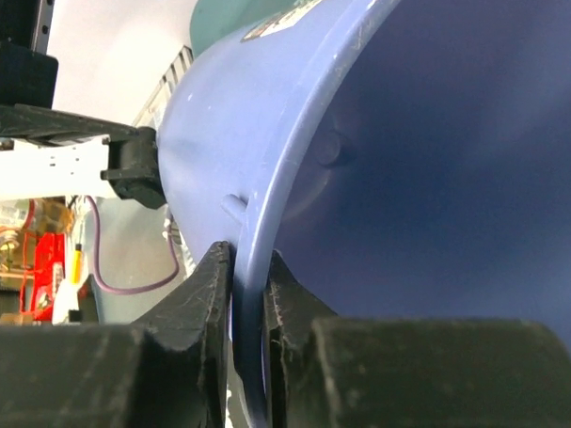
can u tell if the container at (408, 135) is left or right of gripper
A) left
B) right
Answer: B)
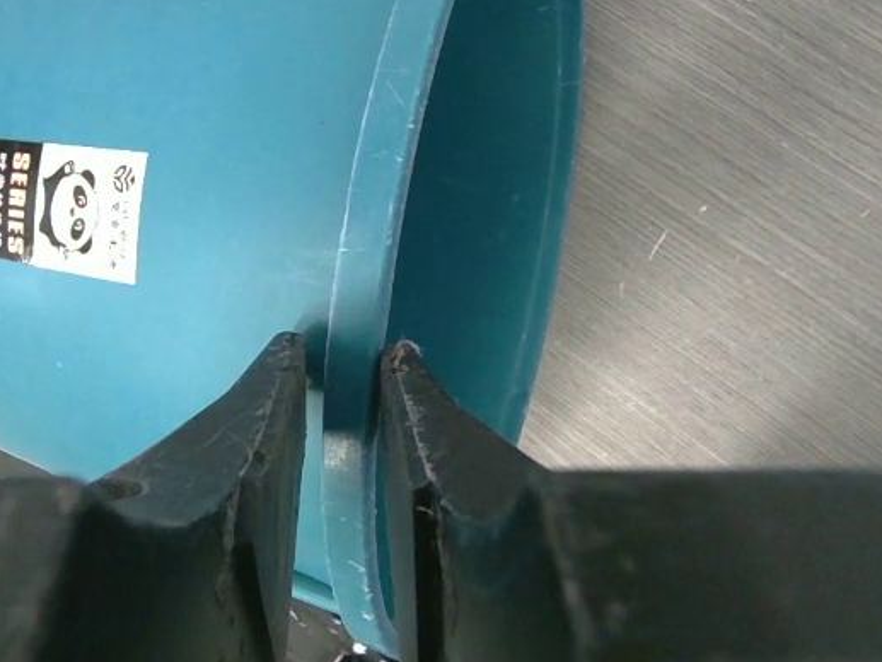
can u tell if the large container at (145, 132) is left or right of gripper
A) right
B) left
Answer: B)
